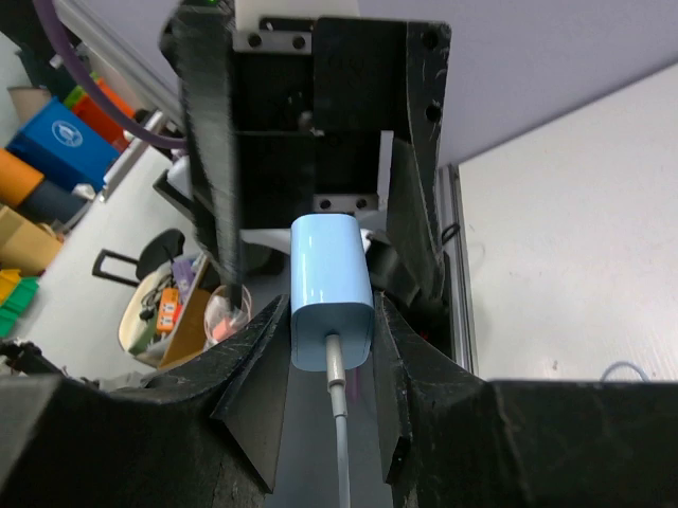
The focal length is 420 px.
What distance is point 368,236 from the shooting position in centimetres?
49.9

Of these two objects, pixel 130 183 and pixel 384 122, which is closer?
pixel 384 122

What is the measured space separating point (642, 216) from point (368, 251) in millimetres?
313

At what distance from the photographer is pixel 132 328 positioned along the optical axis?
128.6cm

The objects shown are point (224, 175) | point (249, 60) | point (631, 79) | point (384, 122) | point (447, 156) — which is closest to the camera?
point (224, 175)

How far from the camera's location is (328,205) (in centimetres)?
22.1

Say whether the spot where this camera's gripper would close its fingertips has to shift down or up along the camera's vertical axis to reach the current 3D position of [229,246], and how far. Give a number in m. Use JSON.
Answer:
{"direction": "up", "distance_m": 0.021}

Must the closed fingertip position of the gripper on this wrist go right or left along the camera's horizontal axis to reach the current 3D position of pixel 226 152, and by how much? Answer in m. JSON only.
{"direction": "left", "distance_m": 0.041}

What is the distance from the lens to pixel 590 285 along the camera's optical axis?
1.506ft

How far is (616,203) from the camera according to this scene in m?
0.497

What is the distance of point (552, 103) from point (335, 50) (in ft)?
1.874

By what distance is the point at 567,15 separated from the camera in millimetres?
543

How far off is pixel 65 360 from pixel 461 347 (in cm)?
159.4

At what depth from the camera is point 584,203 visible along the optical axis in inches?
20.66

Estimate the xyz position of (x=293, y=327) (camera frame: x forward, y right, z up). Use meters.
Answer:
(0.126, -0.016, -0.023)

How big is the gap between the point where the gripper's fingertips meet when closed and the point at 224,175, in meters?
0.063

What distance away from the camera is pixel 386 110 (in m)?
0.200

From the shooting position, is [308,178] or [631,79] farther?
[631,79]

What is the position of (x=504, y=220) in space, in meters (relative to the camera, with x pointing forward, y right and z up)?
(0.591, 0.224, 0.044)

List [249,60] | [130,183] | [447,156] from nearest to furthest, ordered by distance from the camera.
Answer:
[249,60], [447,156], [130,183]

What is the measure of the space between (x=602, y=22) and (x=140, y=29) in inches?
25.13

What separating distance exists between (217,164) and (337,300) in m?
0.075

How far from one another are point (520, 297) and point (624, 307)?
110 mm

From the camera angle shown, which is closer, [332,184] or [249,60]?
[249,60]

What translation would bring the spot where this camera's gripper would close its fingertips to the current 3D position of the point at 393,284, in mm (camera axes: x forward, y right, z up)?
(317, 57, -18)

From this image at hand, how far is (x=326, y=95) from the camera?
191mm

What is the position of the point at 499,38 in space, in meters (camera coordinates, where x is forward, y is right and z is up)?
(0.574, 0.212, 0.297)
